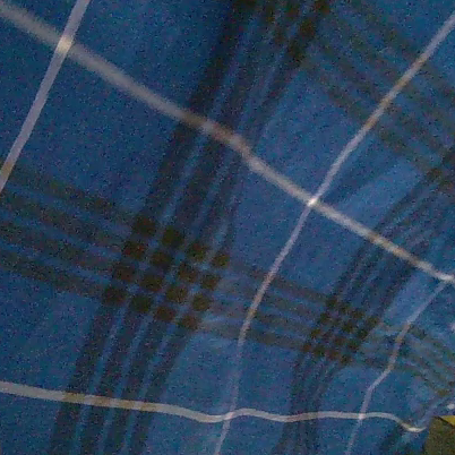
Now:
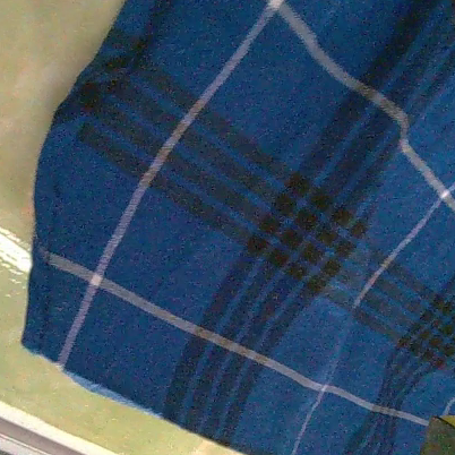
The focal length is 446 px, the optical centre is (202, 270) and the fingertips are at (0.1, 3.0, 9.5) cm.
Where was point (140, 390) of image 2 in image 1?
out of view
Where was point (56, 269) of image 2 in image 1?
out of view
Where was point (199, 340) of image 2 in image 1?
[72, 405]
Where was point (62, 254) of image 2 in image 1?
out of view
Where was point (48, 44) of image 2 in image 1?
out of view
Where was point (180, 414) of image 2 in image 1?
out of view
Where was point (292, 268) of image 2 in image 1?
[160, 312]
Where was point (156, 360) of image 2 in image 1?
[23, 439]
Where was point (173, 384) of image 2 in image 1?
out of view
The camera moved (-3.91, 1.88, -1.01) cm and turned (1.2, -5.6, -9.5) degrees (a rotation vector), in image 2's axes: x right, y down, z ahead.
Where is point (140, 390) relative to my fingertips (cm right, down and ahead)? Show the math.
Match in image 1: out of view, so can't triangulate
Depth: about 17.4 cm
Right of the camera = (x - centre x) * depth / focal length = (140 - 202) * 17.4 / 446 = -2.4 cm
Down from the camera = (y - centre y) * depth / focal length = (390 - 270) * 17.4 / 446 = 4.7 cm
From the fingertips = (right, down, depth) - fingertips = (-2.4, 4.7, 17.4) - (0.1, 3.0, 9.5) = (-2.5, 1.7, 7.9) cm
If I closed now, would that point be between the fingertips? no
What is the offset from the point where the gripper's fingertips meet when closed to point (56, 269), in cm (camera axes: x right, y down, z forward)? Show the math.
Match in image 1: out of view, so can't triangulate
Depth: about 14.8 cm
Right of the camera = (x - centre x) * depth / focal length = (56 - 202) * 14.8 / 446 = -4.8 cm
Down from the camera = (y - centre y) * depth / focal length = (269 - 270) * 14.8 / 446 = 0.0 cm
From the fingertips = (right, down, depth) - fingertips = (-4.8, 0.0, 14.8) - (0.1, 3.0, 9.5) = (-4.9, -3.0, 5.3) cm
If I closed now, would that point be between the fingertips? no
